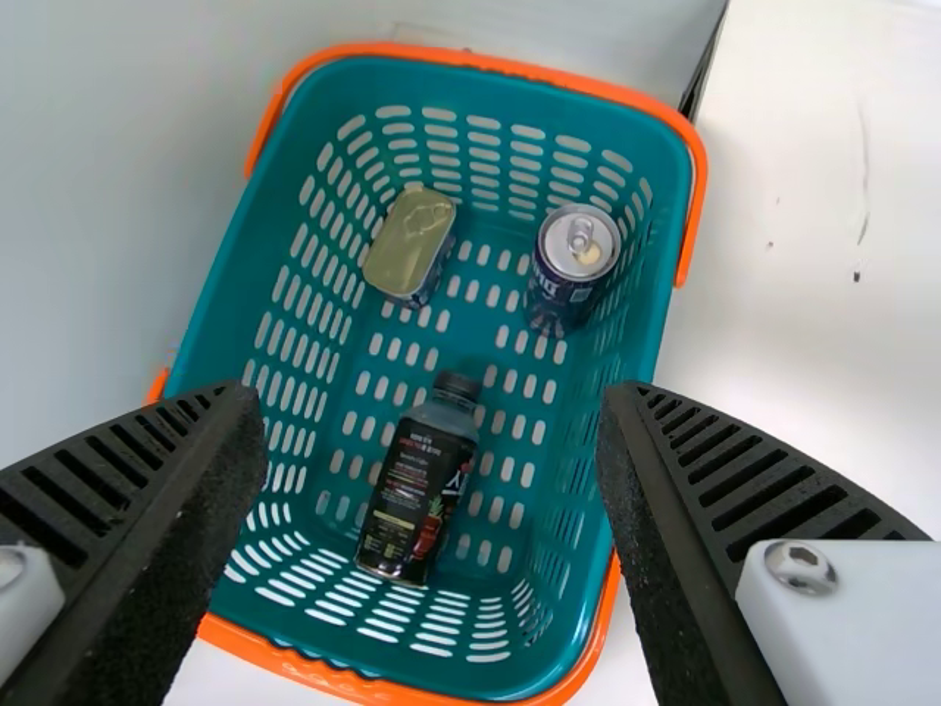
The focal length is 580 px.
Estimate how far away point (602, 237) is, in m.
0.38
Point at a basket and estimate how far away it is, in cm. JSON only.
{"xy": [669, 191], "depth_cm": 34.6}
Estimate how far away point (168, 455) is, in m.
0.09
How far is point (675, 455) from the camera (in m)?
0.09
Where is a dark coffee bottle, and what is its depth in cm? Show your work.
Position in the image: (412, 493)
Edge pixels: (385, 576), (459, 375)
Size in the image = sqrt((459 - 385)**2 + (576 - 375)**2) = 214 px
Actual size ~ 15.9 cm
Distance from the camera = focal length * actual size / size in the image = 580 * 15.9 / 214 = 43.1 cm
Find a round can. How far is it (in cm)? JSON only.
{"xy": [571, 265], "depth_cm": 37.3}
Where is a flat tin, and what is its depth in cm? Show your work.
Position in the image: (412, 243)
Edge pixels: (384, 293), (437, 192)
Size in the image = sqrt((437 - 384)**2 + (293 - 192)**2) = 114 px
Actual size ~ 10.2 cm
Distance from the camera = focal length * actual size / size in the image = 580 * 10.2 / 114 = 51.9 cm
